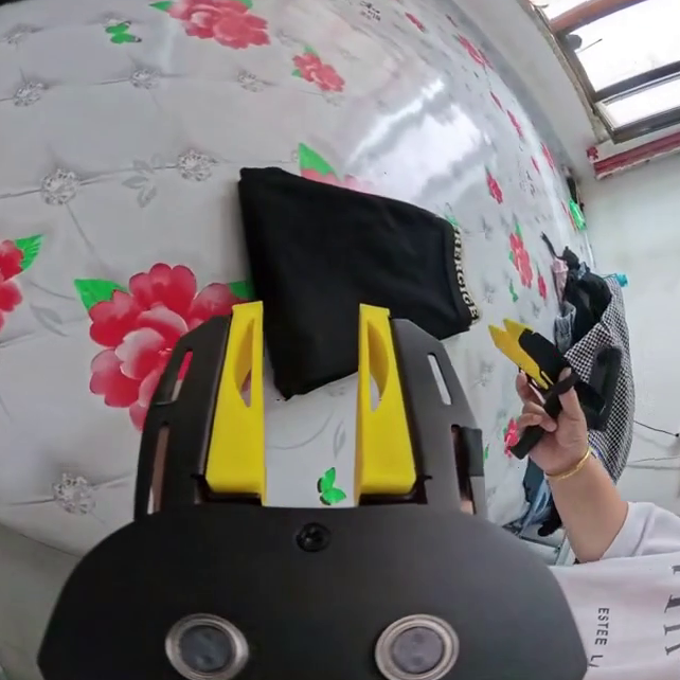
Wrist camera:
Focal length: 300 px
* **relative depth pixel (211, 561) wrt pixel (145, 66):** -15.6 cm
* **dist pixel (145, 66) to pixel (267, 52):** 19.2 cm
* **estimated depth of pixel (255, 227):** 25.7 cm
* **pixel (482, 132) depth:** 71.6 cm
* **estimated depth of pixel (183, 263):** 23.8 cm
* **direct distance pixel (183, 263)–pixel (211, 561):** 25.2 cm
